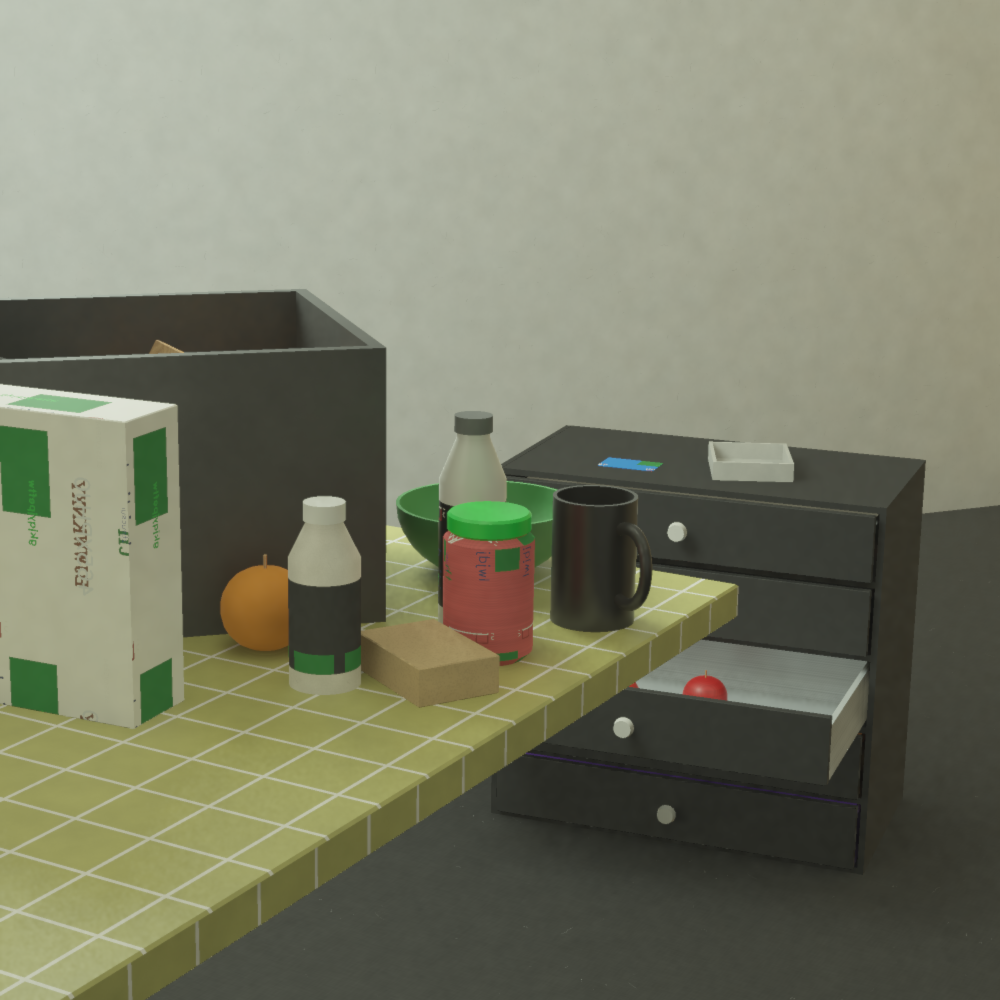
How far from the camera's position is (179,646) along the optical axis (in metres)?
1.450

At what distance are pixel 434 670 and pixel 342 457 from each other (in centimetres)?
22.4

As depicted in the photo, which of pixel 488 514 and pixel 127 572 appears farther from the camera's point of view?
pixel 488 514

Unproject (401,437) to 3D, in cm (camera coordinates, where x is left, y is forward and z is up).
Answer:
(20.8, 439.4, 13.2)

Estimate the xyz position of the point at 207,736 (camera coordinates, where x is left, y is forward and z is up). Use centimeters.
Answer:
(19.7, 139.9, -15.9)

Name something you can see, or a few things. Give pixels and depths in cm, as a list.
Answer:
- box (429, 663): 146.3 cm
- jar (490, 577): 152.3 cm

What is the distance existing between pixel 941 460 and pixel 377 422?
3.575m

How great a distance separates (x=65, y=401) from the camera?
1415 mm

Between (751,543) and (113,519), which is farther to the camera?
(751,543)

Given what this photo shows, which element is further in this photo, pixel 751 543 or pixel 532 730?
pixel 751 543

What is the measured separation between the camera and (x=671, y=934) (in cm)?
281.1

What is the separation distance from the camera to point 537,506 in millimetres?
1843

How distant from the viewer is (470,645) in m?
1.503

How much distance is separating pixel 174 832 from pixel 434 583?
54.0 cm

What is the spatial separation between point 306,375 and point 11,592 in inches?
11.39

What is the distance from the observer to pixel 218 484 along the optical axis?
1.580 metres

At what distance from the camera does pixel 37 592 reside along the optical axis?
141.7 centimetres

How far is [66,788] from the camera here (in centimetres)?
130.8
